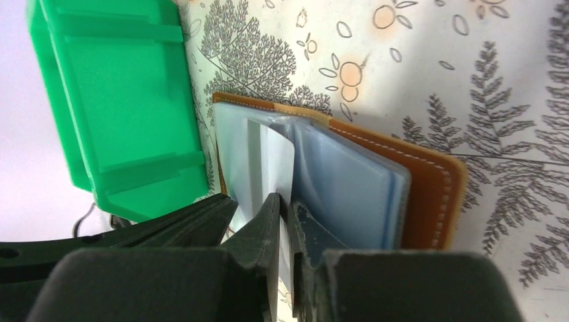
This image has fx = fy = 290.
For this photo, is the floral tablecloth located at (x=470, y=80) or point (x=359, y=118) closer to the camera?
floral tablecloth located at (x=470, y=80)
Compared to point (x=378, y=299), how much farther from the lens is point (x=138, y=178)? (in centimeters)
15.7
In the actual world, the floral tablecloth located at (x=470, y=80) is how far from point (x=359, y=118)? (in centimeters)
4.2
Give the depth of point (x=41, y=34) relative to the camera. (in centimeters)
22.4
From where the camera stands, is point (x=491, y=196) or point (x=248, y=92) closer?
point (x=491, y=196)
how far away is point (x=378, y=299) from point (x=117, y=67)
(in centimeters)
20.3
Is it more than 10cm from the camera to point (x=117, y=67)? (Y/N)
Y
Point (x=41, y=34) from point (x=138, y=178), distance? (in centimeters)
15.1
